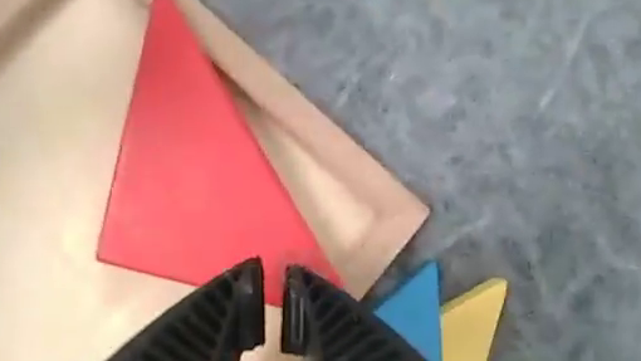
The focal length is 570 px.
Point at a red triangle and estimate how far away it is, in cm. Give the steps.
Pixel: (196, 181)
Endpoints: (104, 220), (253, 134)
Span in the image = √((253 - 104)² + (220 - 134)²) = 172 px
Actual span ≈ 4.2 cm
Depth = focal length × actual span / span in the image = 570 × 4.2 / 172 = 13.9 cm
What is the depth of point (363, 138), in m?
0.162
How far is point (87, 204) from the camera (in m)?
0.150
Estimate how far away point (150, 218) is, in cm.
14.1
